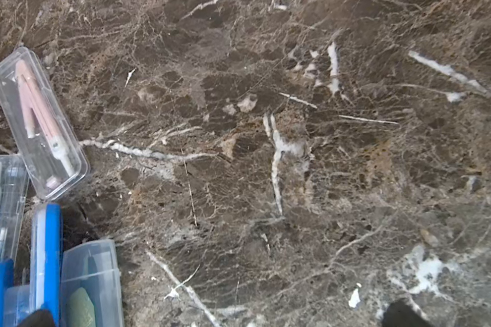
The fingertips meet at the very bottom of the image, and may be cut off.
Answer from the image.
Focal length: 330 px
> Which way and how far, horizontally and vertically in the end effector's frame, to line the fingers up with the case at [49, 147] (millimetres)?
left 147 millimetres, then down 49 millimetres
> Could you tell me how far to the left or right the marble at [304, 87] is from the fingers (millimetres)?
right 64 millimetres
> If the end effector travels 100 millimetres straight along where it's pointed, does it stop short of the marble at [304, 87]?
yes
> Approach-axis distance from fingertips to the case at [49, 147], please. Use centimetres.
18.8 centimetres
